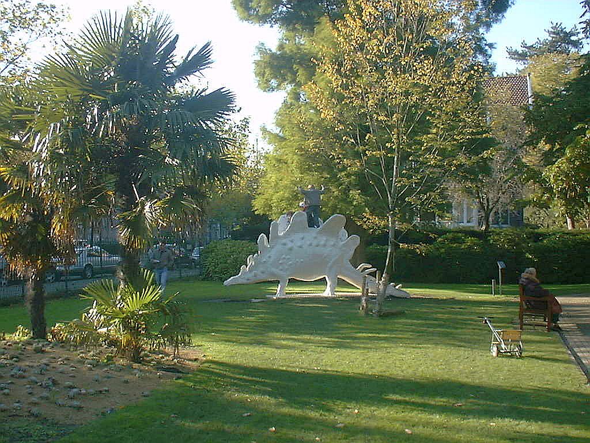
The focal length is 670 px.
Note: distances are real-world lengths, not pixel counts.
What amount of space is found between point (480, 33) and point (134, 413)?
2927 centimetres

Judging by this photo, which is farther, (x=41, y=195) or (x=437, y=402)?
(x=41, y=195)

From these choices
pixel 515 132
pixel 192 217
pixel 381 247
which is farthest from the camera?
pixel 515 132

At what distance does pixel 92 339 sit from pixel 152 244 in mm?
1632

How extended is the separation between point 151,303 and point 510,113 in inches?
1204

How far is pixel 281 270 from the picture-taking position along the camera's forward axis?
19.6 metres

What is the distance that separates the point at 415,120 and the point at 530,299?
31.9 feet

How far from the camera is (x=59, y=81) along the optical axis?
10383mm

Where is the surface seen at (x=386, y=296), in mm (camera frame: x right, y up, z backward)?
(2727, -2214, -19875)

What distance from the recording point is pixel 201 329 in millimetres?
13164

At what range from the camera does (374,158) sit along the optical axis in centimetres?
2497

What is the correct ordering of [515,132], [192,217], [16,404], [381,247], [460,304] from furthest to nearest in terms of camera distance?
[515,132] → [381,247] → [460,304] → [192,217] → [16,404]

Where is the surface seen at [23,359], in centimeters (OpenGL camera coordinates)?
(-371, -189, -917)

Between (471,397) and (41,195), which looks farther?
(41,195)

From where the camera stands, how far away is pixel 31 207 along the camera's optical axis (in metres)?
10.6

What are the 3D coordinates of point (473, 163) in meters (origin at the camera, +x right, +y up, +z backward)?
(6.18, 2.00, -23.14)

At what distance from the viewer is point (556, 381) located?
29.0 feet

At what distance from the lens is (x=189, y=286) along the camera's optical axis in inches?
953

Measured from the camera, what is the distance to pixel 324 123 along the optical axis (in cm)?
2462

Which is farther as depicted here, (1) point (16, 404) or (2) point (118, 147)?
(2) point (118, 147)

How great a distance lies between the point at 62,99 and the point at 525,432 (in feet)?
26.5

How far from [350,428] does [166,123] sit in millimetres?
6079

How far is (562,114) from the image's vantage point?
19.8m
